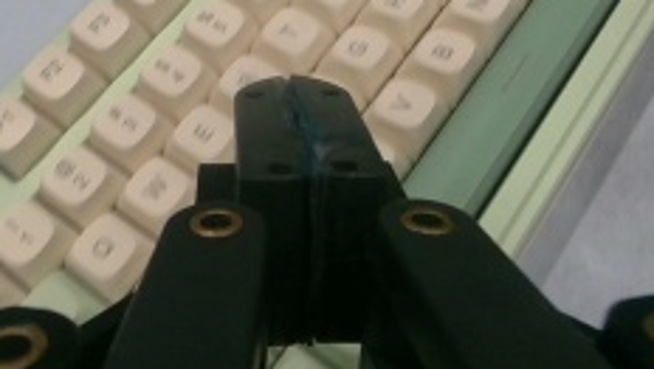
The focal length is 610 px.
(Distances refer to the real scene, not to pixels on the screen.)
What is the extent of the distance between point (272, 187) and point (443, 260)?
2.7cm

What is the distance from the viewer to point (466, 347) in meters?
0.061

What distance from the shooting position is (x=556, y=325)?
0.214 feet

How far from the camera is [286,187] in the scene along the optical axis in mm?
89

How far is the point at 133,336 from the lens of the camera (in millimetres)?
58

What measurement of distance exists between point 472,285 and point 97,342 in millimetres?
42

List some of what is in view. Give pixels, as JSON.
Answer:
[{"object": "keyboard", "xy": [122, 97]}]

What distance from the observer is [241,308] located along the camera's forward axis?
0.064m

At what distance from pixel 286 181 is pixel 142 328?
3.5 cm

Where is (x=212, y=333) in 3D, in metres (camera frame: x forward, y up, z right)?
(0.060, -0.015, -0.011)

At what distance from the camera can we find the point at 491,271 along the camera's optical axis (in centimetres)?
7.4

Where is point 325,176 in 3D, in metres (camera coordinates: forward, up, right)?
(0.088, 0.001, 0.000)

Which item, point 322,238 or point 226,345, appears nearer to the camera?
point 226,345

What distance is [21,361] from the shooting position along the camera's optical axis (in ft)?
0.188

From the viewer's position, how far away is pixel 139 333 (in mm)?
59

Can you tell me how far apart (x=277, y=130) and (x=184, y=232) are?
3.2 cm
